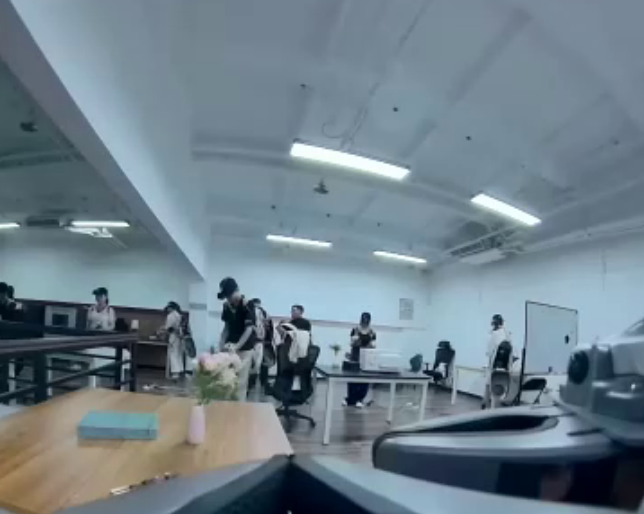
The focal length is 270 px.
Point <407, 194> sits 4.08 metres from the camera.
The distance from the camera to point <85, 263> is 4.48 metres.
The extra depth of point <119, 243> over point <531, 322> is 2.03 metres.
